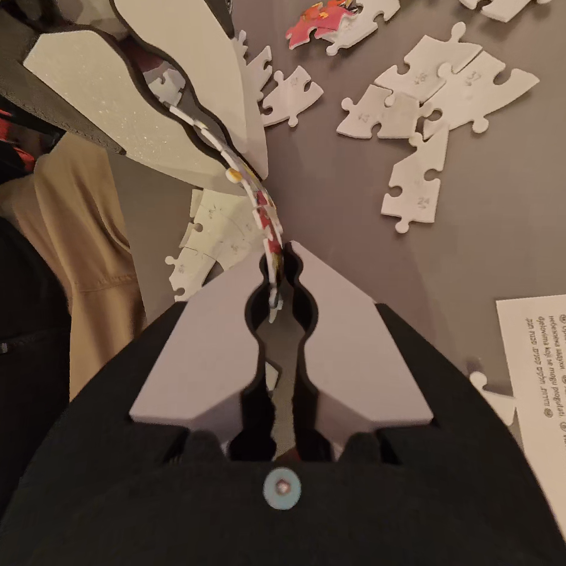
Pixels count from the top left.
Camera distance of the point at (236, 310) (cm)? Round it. 9cm.
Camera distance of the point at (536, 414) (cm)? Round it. 12cm.
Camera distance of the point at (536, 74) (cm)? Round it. 12cm.
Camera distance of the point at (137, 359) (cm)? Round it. 8cm.
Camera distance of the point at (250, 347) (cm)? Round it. 8cm.
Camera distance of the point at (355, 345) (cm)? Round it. 8cm.
